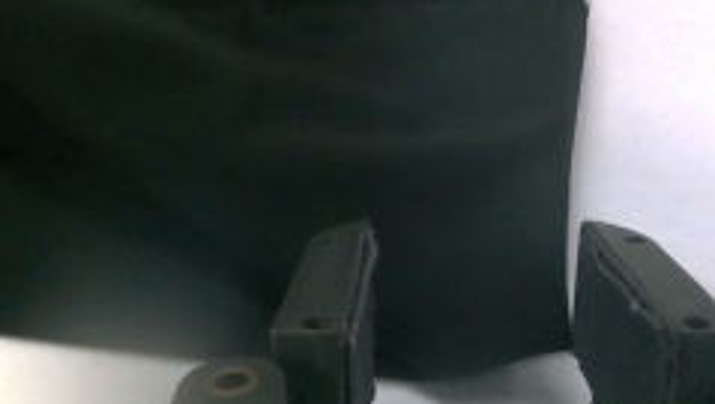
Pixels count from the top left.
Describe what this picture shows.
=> A robot gripper's two dark jaws are held open over a large piece of dark fabric lying on a white surface.
Using depth, how far is the spot at (309, 151) from the black cloth at (157, 55)? Give it in mm.
=> 52
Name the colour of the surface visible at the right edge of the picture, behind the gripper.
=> White
The spot at (309, 151) is how far from the camera? Give it in mm.
=> 149
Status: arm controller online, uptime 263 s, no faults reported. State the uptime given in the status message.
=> 263 s
